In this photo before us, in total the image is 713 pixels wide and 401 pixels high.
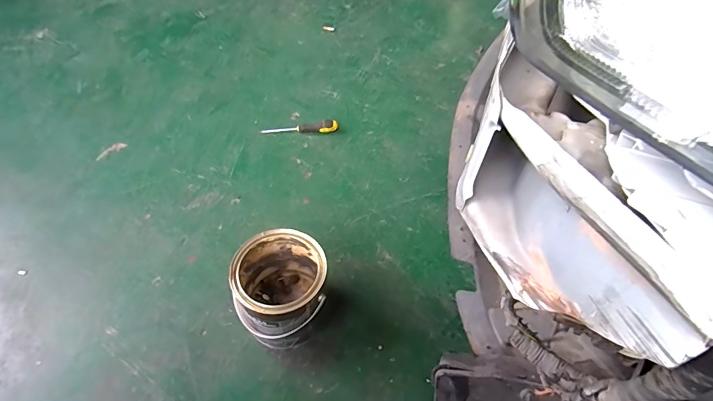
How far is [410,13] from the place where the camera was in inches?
62.67

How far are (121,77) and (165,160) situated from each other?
0.428 meters

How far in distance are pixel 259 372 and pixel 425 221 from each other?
18.89 inches

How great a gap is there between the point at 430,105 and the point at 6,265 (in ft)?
3.593

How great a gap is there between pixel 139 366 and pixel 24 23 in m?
1.352

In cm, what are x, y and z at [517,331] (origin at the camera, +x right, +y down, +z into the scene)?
(18.0, 14.7, 46.3)

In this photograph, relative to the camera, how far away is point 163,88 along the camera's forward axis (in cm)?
124.9

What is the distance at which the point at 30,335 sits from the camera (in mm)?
762

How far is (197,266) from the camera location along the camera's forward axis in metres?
0.868

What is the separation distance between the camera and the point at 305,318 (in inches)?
27.35

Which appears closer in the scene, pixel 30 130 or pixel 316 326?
pixel 316 326

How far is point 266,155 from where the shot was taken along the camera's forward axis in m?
1.079

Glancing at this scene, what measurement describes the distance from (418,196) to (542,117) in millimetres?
659

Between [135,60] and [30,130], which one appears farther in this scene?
[135,60]

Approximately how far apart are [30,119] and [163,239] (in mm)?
607

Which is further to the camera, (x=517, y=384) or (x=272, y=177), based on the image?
(x=272, y=177)

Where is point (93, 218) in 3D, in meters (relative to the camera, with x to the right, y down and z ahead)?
(-0.586, 0.040, 0.922)

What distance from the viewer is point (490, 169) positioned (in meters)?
0.453

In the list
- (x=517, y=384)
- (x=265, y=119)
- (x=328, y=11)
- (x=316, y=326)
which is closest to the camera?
(x=517, y=384)

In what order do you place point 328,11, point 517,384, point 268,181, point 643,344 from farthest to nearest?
point 328,11
point 268,181
point 517,384
point 643,344

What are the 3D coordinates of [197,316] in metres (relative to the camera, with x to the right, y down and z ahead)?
(-0.307, 0.223, 0.796)

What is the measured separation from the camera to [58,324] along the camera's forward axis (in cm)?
77.3

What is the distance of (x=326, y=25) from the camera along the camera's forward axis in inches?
58.88
